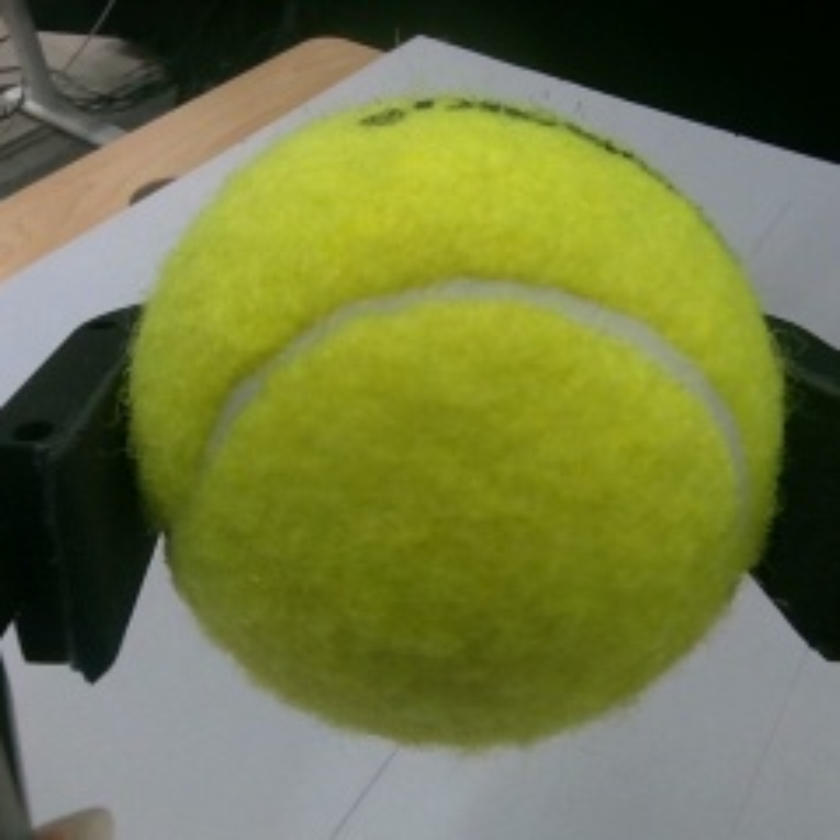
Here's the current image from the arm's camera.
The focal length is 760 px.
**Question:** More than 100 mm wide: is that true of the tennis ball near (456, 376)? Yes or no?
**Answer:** no

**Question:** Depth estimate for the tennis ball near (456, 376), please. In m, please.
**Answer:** 0.064 m

